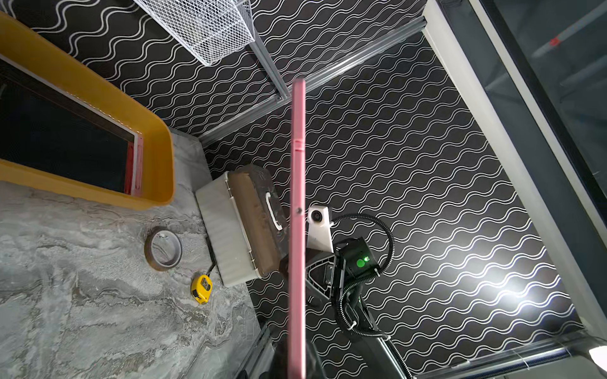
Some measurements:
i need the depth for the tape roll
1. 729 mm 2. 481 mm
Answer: 2
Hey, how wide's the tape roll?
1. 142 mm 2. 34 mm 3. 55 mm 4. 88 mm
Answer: 4
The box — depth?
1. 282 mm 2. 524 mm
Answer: 2
